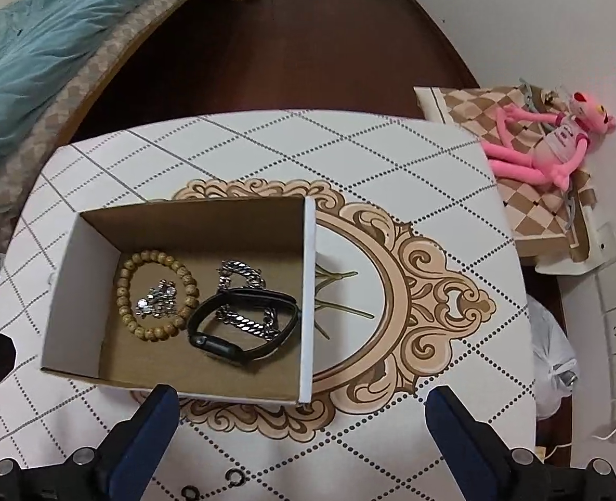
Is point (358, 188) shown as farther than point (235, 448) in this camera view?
Yes

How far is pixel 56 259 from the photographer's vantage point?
0.259 meters

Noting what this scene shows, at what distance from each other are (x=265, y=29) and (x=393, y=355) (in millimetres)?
1666

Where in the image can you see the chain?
(240, 321)

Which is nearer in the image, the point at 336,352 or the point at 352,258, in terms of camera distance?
the point at 336,352

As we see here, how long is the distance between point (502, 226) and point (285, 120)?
0.243 m

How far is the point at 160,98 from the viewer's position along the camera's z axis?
42.30 inches

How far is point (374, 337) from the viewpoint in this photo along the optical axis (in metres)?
0.222

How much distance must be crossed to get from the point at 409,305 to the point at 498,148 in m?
0.562

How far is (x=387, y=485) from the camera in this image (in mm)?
173

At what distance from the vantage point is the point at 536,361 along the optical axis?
0.454m

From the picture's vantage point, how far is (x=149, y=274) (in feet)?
0.804

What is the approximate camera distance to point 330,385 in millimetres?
207

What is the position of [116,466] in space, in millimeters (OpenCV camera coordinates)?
(-50, 53, 57)

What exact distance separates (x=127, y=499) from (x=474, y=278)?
0.885 feet

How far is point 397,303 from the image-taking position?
0.767 feet

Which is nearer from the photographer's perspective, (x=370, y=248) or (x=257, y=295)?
(x=257, y=295)

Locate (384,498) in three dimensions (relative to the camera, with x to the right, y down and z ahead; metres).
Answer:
(0.055, 0.168, 0.168)
